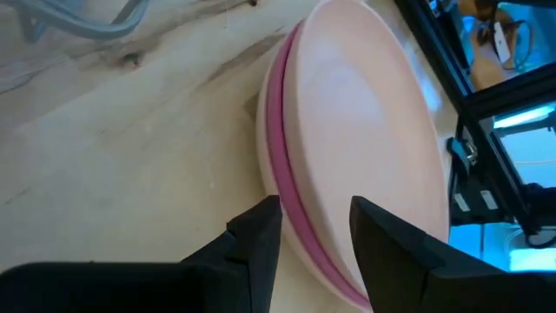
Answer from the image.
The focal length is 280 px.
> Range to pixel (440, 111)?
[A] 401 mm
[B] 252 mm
A
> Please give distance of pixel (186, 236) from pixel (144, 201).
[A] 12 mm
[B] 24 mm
B
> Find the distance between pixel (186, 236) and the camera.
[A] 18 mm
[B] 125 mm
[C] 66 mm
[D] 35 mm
B
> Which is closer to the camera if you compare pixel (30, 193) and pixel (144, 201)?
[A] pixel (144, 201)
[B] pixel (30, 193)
B
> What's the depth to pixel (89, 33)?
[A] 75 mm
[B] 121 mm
B
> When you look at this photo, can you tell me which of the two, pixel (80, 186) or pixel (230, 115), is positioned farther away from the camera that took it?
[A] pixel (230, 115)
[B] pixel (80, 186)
A
